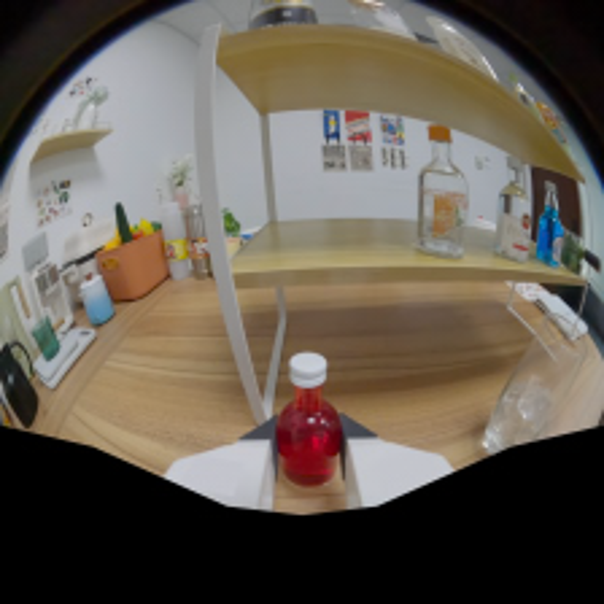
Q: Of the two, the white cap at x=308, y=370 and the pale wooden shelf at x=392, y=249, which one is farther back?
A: the pale wooden shelf
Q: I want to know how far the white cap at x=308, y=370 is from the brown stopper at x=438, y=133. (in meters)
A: 0.171 m
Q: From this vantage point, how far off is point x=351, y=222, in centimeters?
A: 26.7 cm
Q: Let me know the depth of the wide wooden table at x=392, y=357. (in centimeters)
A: 28.4 cm
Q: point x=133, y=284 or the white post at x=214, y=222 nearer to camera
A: the white post at x=214, y=222
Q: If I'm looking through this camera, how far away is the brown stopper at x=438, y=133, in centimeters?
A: 10.6 cm
